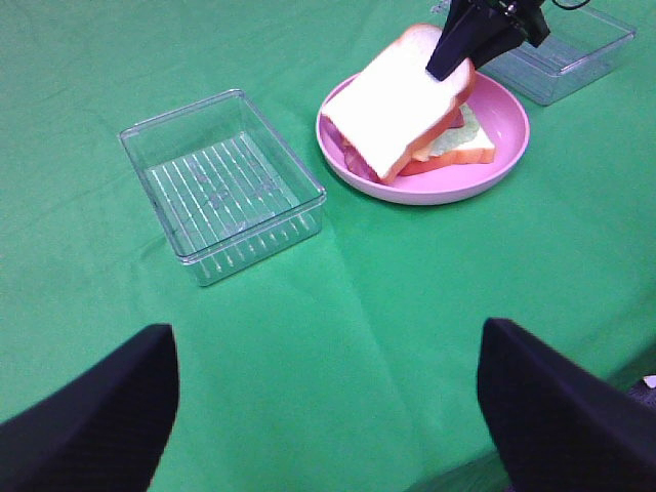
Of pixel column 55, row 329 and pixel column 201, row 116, pixel column 201, row 116 is higher.
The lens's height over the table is 0.356m.
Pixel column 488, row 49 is 0.110m above the table.
